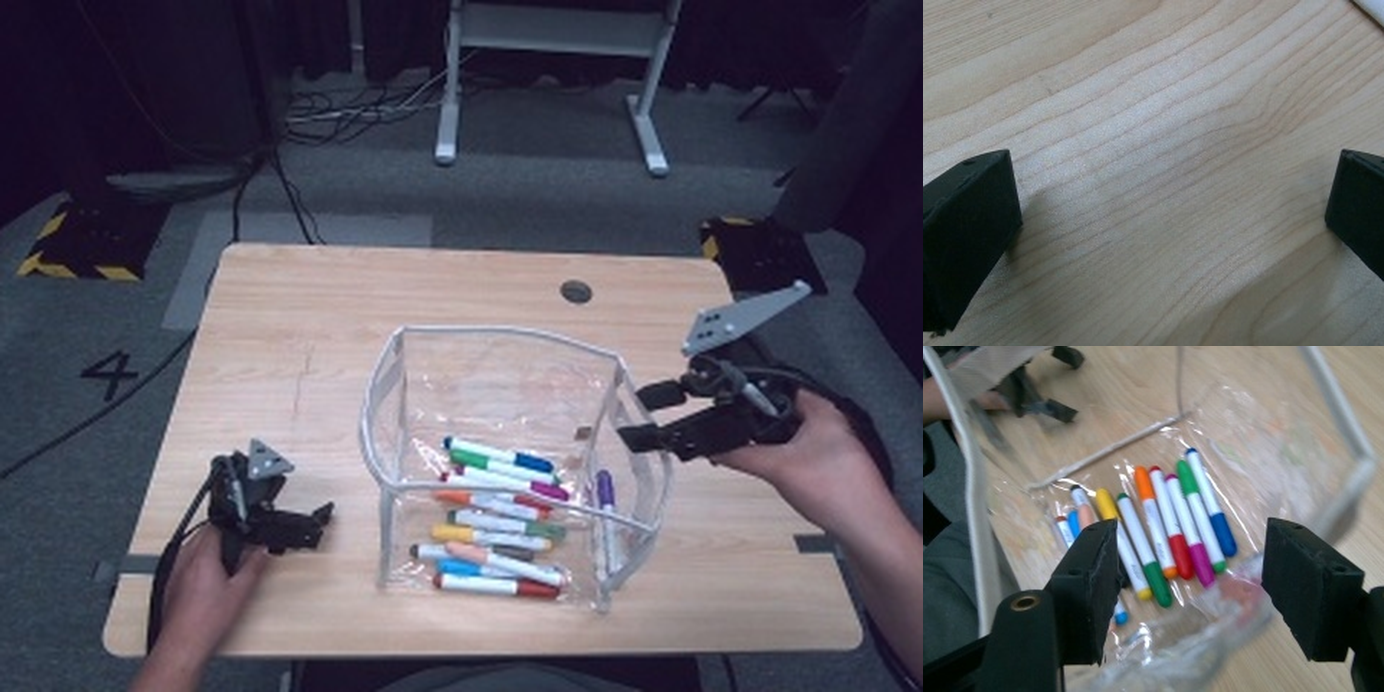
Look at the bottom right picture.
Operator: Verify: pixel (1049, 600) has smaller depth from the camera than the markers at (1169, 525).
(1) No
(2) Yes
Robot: (2)
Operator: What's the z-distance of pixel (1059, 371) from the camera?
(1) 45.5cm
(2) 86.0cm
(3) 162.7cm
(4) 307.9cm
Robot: (1)
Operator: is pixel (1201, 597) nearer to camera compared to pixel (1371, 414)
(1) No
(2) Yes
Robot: (2)
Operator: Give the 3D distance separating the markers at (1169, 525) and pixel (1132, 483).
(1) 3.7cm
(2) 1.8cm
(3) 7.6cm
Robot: (3)
